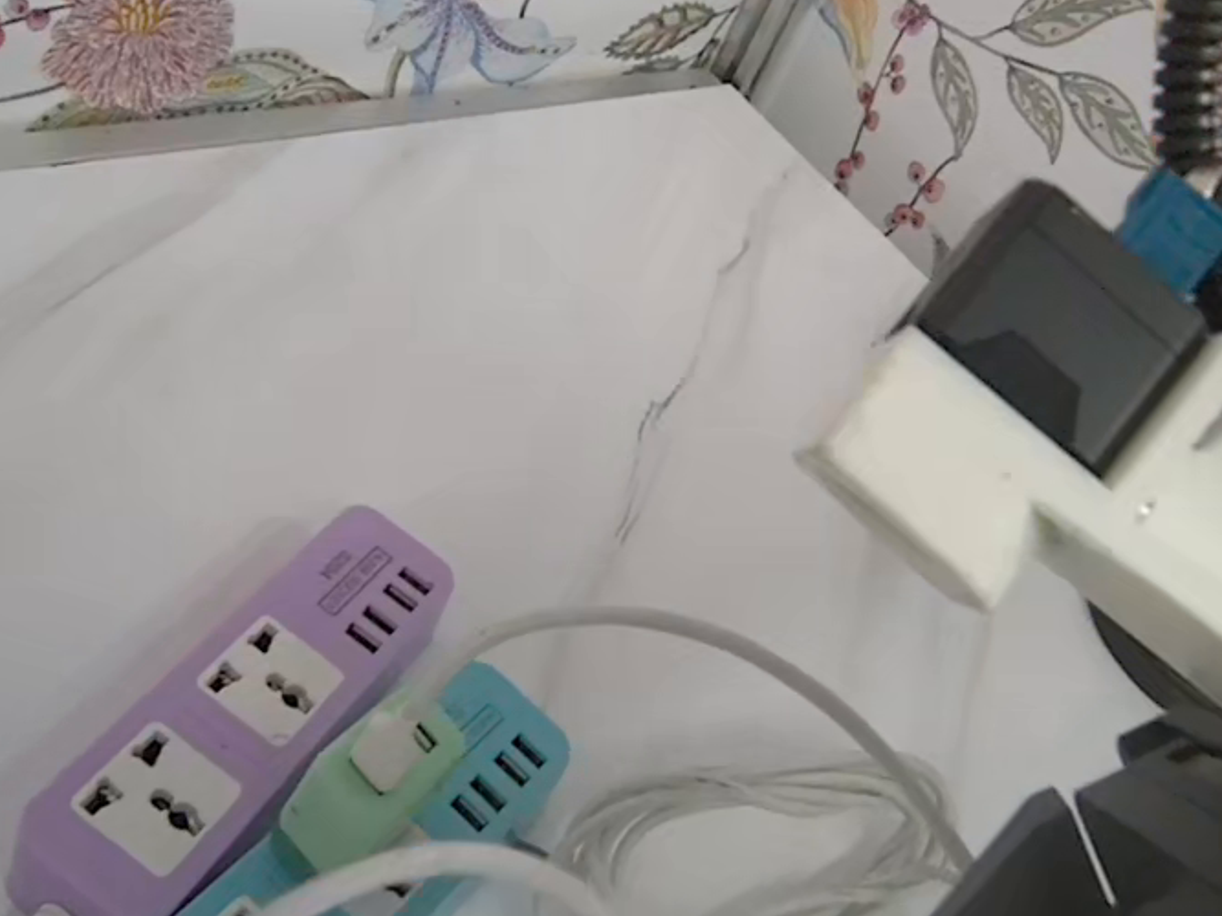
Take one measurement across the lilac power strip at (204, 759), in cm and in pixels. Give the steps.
Physical span ≈ 15.7 cm
Edges: (55, 903), (425, 548)
Span in pixels = √((425 - 55)² + (903 - 548)²) = 513 px
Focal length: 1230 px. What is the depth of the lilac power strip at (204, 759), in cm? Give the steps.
Depth = focal length · physical span / span in pixels = 1230 · 15.7 / 513 = 37.6 cm
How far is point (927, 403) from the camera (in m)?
0.147
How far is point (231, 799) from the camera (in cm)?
35.4
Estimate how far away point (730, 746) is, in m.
0.488
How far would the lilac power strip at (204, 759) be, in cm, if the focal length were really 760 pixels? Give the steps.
Depth = focal length · physical span / span in pixels = 760 · 15.7 / 513 = 23.3 cm
